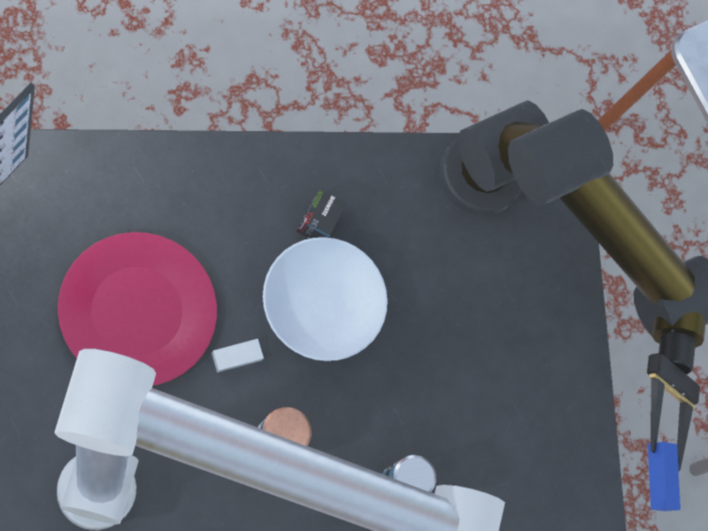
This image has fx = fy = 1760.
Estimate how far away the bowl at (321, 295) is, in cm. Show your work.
Physical size ≈ 19.7 cm
Edges: (280, 254), (369, 342)
Apparent size = √((369 - 280)² + (342 - 254)²) = 125 px
Depth = focal length × physical size / apparent size = 1760 × 19.7 / 125 = 277.4 cm
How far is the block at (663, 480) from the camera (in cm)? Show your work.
Physical size ≈ 10.5 cm
Edges: (662, 441), (665, 510)
Apparent size = √((665 - 662)² + (510 - 441)²) = 69 px
Depth = focal length × physical size / apparent size = 1760 × 10.5 / 69 = 267.8 cm
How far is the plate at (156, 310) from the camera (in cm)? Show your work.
Physical size ≈ 24.3 cm
Edges: (65, 277), (213, 331)
Apparent size = √((213 - 65)² + (331 - 277)²) = 158 px
Depth = focal length × physical size / apparent size = 1760 × 24.3 / 158 = 270.7 cm
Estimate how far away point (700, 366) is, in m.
3.624
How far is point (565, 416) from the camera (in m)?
2.849
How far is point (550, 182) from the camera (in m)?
2.555
